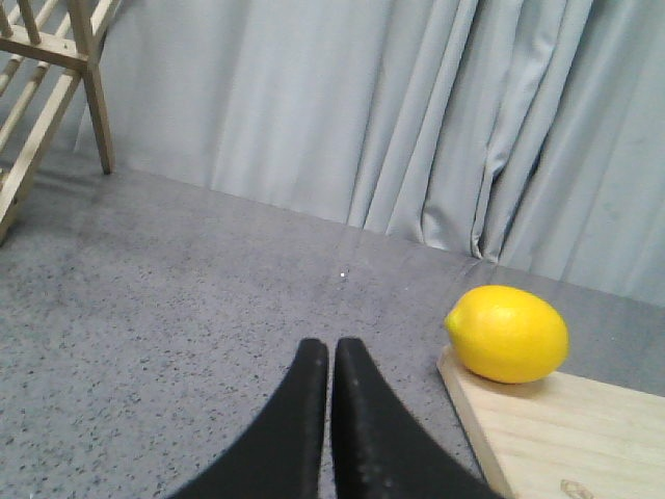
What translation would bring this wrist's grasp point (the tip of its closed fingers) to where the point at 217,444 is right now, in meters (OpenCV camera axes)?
(-0.058, 0.076, 0.145)

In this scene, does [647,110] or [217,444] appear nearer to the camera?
[217,444]

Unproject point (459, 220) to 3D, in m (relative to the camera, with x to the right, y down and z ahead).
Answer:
(0.181, -0.011, 0.733)

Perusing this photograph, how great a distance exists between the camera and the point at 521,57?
0.669 metres

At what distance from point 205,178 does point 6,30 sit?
310mm

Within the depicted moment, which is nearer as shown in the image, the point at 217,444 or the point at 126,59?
the point at 217,444

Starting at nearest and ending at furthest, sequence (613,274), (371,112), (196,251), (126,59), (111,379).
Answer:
1. (111,379)
2. (196,251)
3. (126,59)
4. (371,112)
5. (613,274)

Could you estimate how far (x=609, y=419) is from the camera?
36.1 cm

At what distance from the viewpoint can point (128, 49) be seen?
2.096 ft

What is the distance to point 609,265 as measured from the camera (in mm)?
798

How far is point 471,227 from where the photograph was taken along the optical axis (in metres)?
0.734

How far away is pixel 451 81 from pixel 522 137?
126 mm

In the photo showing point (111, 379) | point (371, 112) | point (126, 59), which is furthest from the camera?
point (371, 112)

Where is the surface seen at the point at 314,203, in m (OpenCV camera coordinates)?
(-0.027, -0.036, 0.723)

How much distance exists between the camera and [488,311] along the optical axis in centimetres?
34.3

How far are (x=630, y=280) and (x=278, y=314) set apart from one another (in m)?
0.618

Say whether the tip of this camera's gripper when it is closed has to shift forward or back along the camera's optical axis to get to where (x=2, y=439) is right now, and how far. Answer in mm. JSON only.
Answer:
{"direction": "forward", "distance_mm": 113}

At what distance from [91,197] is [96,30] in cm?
16.8

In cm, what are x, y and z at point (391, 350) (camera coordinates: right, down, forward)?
(4.6, 9.7, 40.7)

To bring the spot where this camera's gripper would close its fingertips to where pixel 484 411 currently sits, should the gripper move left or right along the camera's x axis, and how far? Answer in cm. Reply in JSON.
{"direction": "right", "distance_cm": 9.6}

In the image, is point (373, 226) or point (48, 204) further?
point (373, 226)

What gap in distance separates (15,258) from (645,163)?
80.3 cm

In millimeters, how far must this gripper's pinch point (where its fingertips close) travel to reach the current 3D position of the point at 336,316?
324

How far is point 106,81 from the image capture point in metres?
0.648

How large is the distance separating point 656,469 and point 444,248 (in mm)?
456

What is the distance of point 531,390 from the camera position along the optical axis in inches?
14.51

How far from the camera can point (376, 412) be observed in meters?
0.082
